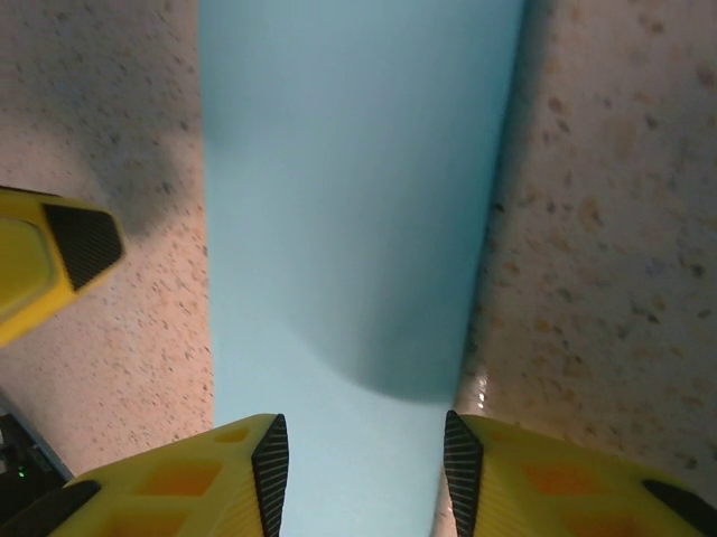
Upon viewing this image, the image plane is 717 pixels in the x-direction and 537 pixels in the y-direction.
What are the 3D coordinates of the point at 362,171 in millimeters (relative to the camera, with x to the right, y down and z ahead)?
(1, -24, 104)

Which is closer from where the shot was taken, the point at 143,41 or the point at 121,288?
the point at 143,41

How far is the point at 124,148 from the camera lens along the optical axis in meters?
0.17

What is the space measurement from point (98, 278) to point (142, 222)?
0.04 m

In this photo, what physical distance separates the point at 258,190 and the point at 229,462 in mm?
82

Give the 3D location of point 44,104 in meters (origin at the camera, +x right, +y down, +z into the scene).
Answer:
(-0.152, -0.081, 0.209)

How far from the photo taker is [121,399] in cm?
24.1

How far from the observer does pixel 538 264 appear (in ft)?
0.28

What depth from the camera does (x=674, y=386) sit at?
0.07m

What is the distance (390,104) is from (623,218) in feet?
0.17

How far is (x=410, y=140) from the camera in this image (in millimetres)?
94

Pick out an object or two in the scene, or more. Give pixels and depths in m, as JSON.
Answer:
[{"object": "paper", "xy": [353, 224], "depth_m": 0.110}]

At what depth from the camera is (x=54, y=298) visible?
5.38 inches

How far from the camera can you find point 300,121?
0.11 meters

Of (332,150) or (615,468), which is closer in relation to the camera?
(615,468)

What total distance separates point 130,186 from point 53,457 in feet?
1.08

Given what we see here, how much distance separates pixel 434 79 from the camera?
8.8 cm
